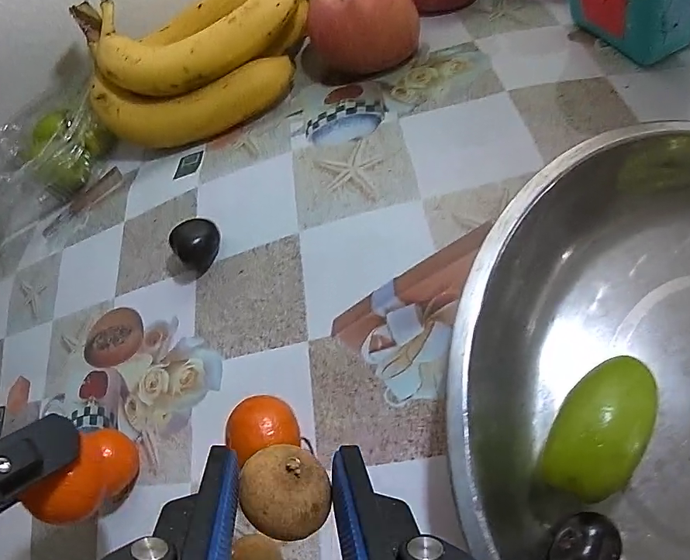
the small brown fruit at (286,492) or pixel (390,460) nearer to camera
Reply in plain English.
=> The small brown fruit at (286,492), I think.
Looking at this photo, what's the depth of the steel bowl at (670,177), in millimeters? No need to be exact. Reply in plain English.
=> About 180 millimeters.
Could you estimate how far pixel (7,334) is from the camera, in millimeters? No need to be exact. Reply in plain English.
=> It's about 318 millimeters away.
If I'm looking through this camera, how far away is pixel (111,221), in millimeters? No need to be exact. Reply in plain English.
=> Roughly 322 millimeters from the viewpoint.
